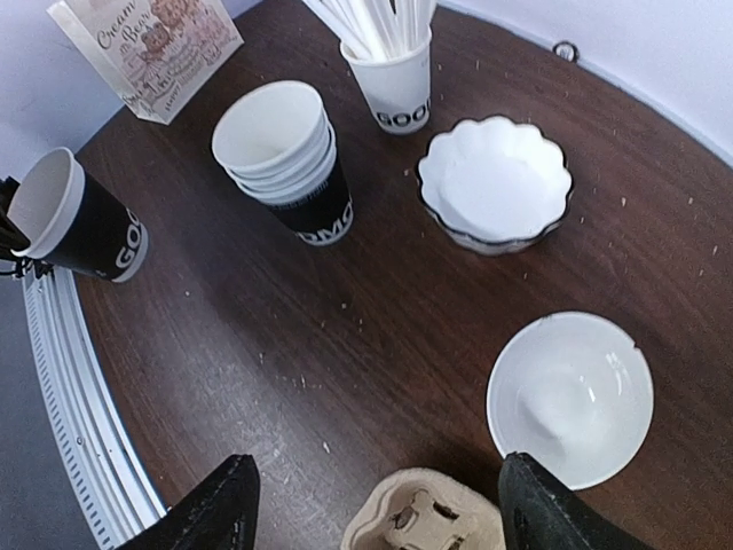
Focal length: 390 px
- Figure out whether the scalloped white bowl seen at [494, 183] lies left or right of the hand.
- right
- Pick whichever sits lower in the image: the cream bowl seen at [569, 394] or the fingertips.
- the fingertips
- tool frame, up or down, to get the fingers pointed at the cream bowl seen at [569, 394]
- down
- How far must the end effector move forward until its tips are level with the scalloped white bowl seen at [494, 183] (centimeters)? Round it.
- 29 centimeters
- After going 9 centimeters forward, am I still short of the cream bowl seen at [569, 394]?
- yes
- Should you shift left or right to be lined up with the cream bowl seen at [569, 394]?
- right
